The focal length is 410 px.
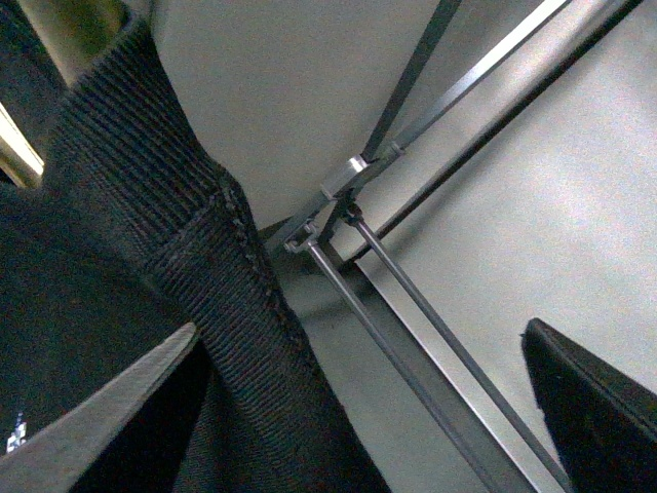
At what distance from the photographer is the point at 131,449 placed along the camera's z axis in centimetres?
6.4

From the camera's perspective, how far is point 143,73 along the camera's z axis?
6.9cm

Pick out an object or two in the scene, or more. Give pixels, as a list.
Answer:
- dark ribbed garment band (186, 236)

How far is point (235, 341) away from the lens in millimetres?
76

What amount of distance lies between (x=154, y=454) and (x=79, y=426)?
0.050 feet

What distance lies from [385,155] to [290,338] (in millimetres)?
773

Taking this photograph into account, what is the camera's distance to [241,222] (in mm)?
74

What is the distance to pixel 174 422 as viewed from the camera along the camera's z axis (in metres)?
0.07

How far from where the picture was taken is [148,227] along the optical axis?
0.232 feet

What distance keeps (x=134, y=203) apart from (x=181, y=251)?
1.1 cm

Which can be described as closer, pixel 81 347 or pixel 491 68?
pixel 81 347

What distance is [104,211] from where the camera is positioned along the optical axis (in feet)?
0.24

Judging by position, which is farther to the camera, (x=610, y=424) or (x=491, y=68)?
(x=491, y=68)

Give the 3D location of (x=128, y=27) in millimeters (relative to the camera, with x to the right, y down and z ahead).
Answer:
(-34, -39, 69)

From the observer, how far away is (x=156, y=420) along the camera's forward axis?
0.07 meters

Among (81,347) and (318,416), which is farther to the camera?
(81,347)

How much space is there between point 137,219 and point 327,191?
75.2 cm

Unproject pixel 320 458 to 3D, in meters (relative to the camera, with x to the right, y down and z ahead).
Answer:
(-0.001, 0.041, 0.082)
